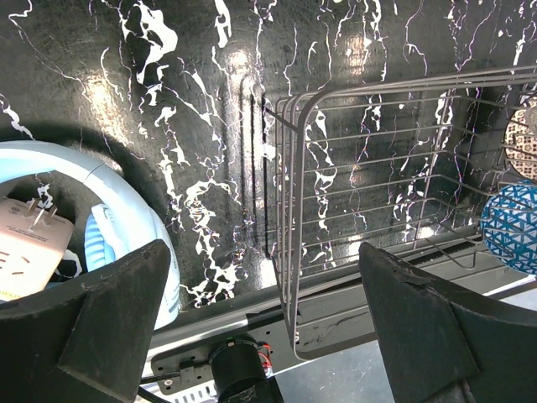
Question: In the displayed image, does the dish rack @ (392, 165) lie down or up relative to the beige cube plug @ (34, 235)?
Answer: up

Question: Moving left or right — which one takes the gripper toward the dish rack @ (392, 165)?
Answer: right

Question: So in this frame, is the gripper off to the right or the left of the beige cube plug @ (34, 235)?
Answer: right

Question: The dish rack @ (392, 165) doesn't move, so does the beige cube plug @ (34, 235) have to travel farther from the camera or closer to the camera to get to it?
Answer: farther

